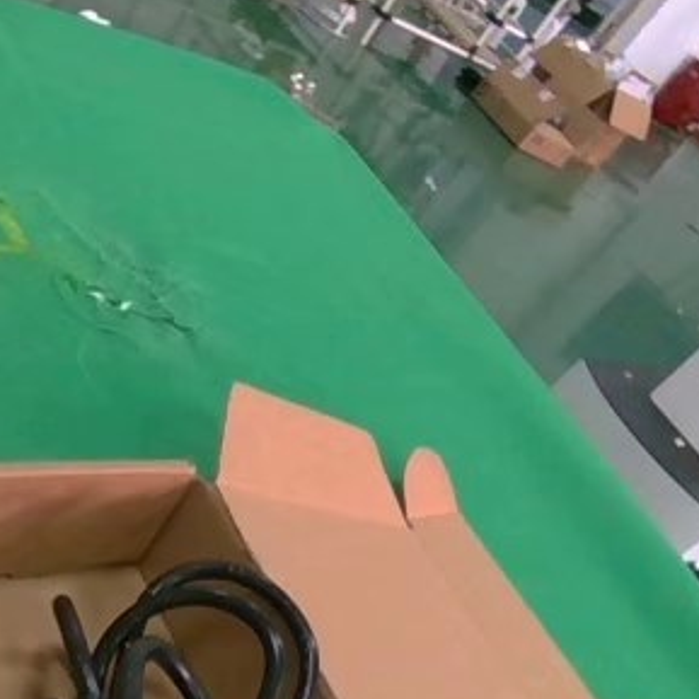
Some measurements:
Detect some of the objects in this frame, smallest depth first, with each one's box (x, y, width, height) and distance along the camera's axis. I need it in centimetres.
- brown cardboard carton: [474, 65, 99, 104]; 450.7 cm
- open cardboard box: [474, 41, 177, 128]; 456.6 cm

